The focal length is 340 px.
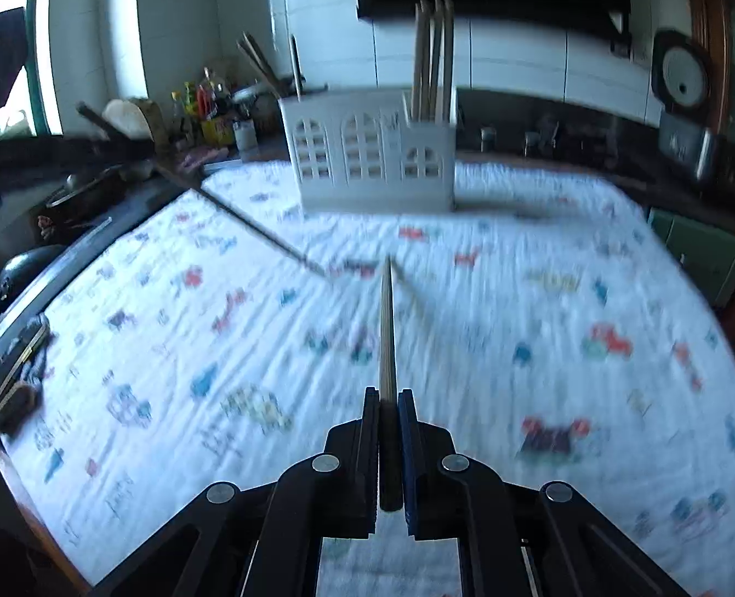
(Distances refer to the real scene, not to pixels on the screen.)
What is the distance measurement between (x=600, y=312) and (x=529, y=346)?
0.08 m

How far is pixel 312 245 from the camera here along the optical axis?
0.34 meters

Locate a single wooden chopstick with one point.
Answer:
(386, 325)

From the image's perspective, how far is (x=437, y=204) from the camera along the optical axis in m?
0.36

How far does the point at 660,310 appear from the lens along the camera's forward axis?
8.43 inches

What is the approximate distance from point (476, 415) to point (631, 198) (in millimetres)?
700

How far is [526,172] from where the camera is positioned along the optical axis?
0.49m

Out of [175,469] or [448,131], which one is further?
[448,131]

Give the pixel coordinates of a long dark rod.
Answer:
[254, 227]

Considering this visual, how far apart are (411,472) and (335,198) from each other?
14.02 inches

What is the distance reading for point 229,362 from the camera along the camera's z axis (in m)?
0.22

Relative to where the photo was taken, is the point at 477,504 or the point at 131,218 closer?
the point at 477,504

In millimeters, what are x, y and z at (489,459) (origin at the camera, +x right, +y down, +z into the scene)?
(62, 81, 150)

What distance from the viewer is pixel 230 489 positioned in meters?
0.07

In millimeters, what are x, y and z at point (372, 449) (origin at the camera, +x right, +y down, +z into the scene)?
(1, 41, 85)

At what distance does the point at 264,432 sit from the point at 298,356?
60 millimetres

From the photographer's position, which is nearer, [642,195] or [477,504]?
[477,504]

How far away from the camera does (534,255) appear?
28.7 cm

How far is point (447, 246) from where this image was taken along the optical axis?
307 mm
